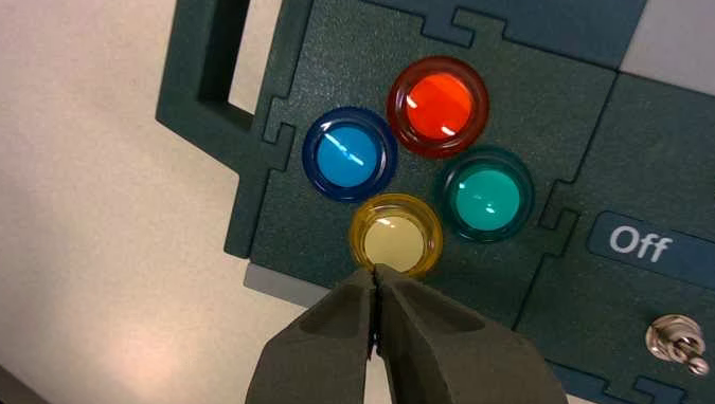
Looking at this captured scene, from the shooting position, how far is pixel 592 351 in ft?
0.522

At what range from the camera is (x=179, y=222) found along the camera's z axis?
263 mm

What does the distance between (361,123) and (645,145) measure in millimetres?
90

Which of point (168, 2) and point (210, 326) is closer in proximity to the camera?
point (168, 2)

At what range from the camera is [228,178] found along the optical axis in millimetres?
255

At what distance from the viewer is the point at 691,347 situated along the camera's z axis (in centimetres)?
14.7

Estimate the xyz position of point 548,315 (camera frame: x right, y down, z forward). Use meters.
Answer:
(0.066, 0.040, 0.158)

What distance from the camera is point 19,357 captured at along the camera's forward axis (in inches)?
11.86

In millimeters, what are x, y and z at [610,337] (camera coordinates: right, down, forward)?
(87, 47, 157)

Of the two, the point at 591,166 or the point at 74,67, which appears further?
the point at 74,67

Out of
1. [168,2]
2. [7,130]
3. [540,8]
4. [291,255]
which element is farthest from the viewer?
[7,130]

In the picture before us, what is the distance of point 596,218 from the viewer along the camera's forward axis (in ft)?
0.492

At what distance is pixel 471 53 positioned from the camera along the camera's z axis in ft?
0.479

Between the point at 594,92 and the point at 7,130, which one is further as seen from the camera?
the point at 7,130

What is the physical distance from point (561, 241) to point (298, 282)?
9.4 centimetres

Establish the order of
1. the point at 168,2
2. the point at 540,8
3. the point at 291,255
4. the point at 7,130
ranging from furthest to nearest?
the point at 7,130 → the point at 168,2 → the point at 291,255 → the point at 540,8

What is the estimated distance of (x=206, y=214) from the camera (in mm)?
260

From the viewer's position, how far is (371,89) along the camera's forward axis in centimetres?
15.2

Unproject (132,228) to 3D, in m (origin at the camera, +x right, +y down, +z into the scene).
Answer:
(-0.136, 0.016, 0.268)

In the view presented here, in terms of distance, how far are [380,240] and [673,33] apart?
109mm

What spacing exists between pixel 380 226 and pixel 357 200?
1.3 centimetres

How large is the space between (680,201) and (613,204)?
0.065 feet

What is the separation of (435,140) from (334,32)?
0.163ft
